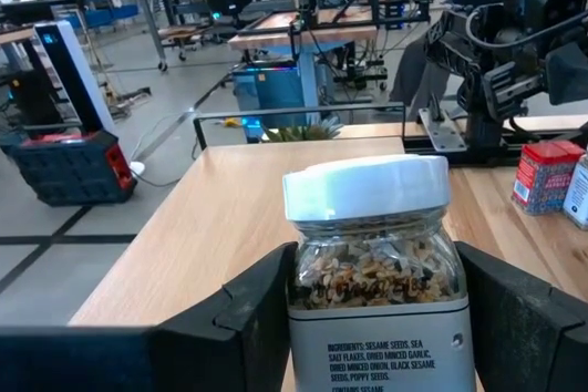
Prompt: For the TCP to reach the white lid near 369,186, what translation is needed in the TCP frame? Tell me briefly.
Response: 3mm to the left, 30mm up and 20mm back, gripper frame.

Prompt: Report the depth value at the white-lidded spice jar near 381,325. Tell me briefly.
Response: 81mm from the camera.

